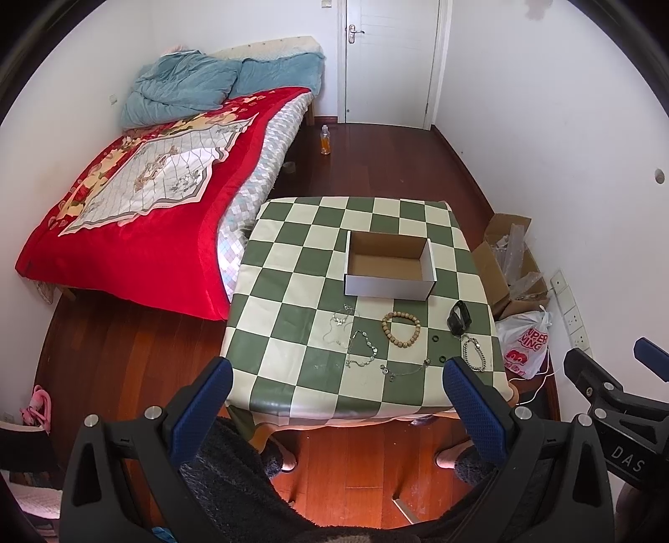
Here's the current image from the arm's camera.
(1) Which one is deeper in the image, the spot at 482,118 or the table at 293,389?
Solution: The spot at 482,118
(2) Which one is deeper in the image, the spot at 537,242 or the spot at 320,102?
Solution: The spot at 320,102
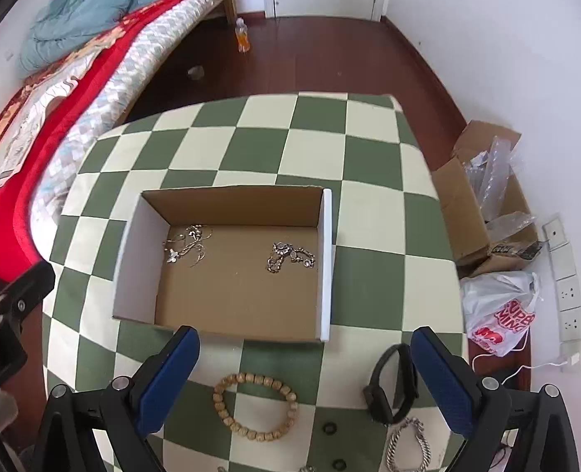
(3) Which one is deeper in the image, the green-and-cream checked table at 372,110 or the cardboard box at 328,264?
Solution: The green-and-cream checked table
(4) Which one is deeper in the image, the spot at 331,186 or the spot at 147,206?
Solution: The spot at 331,186
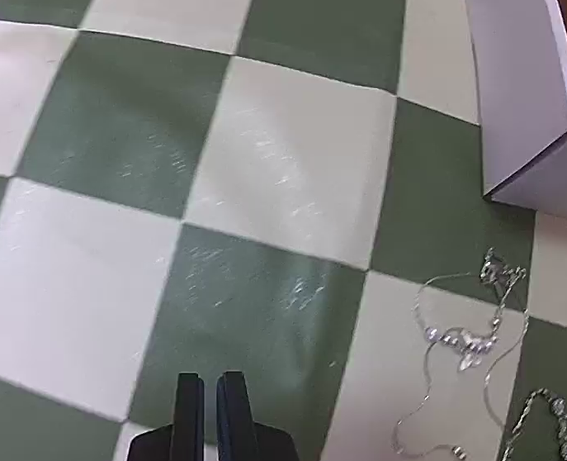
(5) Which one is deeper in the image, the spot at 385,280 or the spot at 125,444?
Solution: The spot at 385,280
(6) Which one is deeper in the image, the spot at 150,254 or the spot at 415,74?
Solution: The spot at 415,74
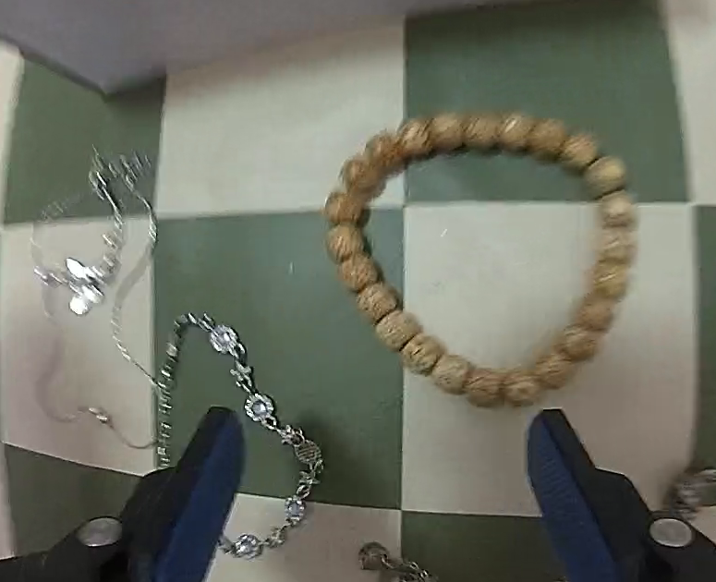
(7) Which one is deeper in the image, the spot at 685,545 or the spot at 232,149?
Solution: The spot at 232,149
